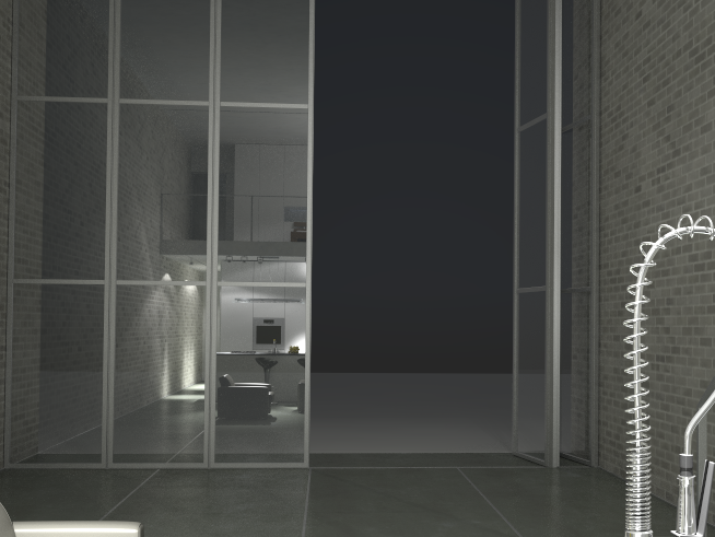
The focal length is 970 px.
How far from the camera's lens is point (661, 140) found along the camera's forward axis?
8.90 metres

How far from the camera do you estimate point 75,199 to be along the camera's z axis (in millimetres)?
10709

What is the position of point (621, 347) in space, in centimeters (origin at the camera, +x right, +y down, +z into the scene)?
(277, 82, 1000)

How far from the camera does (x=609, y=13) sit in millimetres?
10702

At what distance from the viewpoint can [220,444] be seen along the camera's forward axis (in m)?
10.6

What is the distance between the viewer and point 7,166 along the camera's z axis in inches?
419

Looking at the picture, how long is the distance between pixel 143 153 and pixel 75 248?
4.14 ft

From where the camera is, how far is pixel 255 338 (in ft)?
35.0

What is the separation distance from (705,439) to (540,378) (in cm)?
546

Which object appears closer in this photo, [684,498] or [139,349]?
[684,498]

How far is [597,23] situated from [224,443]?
20.7 ft

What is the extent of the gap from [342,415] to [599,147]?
25.6ft

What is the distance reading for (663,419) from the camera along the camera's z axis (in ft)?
28.5

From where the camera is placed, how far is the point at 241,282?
35.1 feet

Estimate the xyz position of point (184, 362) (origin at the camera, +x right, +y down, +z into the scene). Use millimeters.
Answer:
(-1879, 1026, 10639)

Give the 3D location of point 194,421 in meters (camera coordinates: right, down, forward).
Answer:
(-1.77, 1.67, 10.61)

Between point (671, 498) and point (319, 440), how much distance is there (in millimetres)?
5840

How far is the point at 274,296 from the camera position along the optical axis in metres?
10.7

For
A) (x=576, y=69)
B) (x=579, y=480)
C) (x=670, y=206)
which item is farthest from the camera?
(x=576, y=69)

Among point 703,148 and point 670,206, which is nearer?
point 703,148

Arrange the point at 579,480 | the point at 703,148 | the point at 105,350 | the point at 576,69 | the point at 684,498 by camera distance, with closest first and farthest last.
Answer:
1. the point at 684,498
2. the point at 703,148
3. the point at 579,480
4. the point at 105,350
5. the point at 576,69

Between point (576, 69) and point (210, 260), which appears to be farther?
point (576, 69)

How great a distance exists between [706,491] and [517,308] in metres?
10.6
